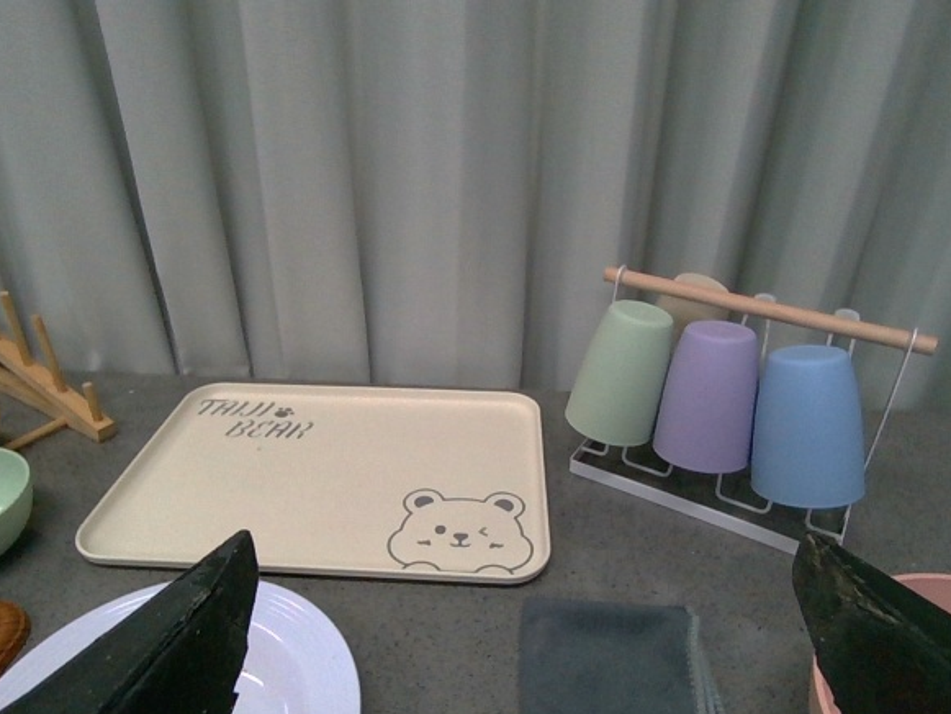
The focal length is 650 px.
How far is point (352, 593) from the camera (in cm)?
48.8
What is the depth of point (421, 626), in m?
0.461
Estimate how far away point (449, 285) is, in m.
0.707
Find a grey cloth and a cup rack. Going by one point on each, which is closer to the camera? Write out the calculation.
Grey cloth: pixel (619, 703), depth ≈ 39.9 cm
Cup rack: pixel (634, 470), depth ≈ 61.5 cm
Compare the depths: 39.9 < 61.5
Closer to the camera: grey cloth
